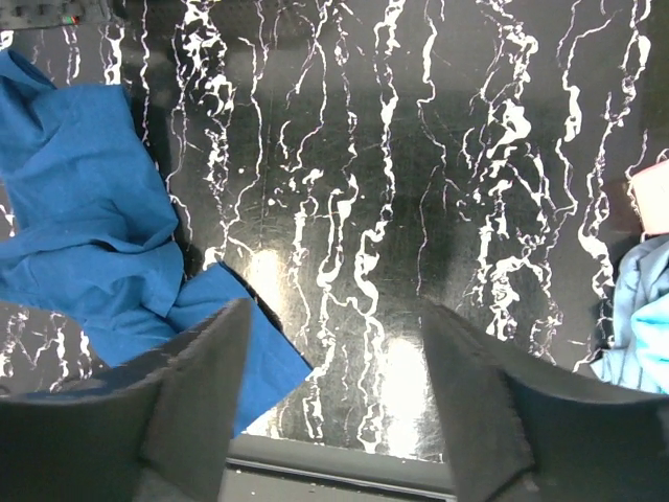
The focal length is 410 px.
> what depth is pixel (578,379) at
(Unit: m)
0.08 m
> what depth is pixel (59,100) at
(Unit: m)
0.45 m
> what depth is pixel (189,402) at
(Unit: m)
0.09 m
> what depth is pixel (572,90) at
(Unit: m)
0.39 m
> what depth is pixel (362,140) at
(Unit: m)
0.42 m
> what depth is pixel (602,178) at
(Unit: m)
0.39 m
